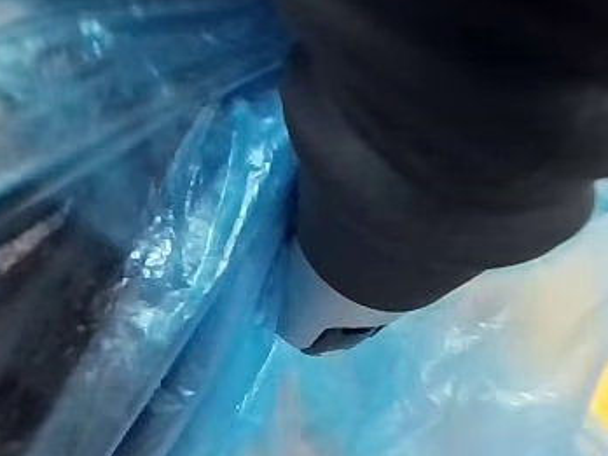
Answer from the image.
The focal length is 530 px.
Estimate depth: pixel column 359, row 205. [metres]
0.07 meters

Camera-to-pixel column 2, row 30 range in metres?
0.09 meters

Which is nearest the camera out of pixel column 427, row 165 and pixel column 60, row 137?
pixel column 427, row 165

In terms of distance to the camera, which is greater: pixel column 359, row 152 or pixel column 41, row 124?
pixel column 41, row 124

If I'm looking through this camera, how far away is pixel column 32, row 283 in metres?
0.10 meters

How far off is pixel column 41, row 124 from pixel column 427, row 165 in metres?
0.07 meters

